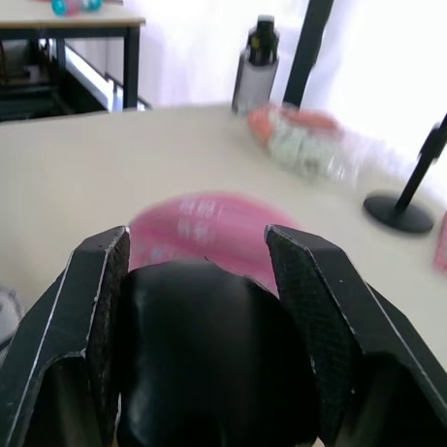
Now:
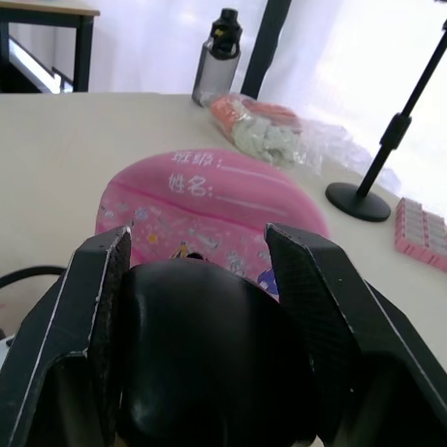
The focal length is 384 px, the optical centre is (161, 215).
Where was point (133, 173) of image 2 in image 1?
[150, 219]
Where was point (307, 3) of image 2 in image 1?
[350, 1]
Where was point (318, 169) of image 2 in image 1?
[354, 181]
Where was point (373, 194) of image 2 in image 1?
[418, 202]
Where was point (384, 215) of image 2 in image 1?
[426, 227]
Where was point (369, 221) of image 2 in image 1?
[410, 232]
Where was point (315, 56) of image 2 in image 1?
[360, 56]
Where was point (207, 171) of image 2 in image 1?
[210, 220]
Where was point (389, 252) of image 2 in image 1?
[424, 269]
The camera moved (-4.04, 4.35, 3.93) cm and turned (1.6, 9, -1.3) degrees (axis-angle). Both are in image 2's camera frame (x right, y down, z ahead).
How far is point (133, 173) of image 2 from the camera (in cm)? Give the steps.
In image 1: (150, 219)
Lens distortion: small
Without the rotation = (150, 219) rotated by (-1.6, -9, 1.3) degrees = (89, 229)
Parallax in y = 229 - 173 = 56 px
Pixels from centre = 229 - 215 = 14 px
Depth = (focal length * move down - pixels from centre * move ahead) / parallax = (384 * 4.35 - 14 * 3.93) / 56 = (1670.4 - 55.02) / 56 = 1615.38 / 56 = 28.8 cm
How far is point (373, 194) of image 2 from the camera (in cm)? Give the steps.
In image 1: (418, 202)
Lens distortion: too large to triangulate
Estimated depth ~ 61.5 cm
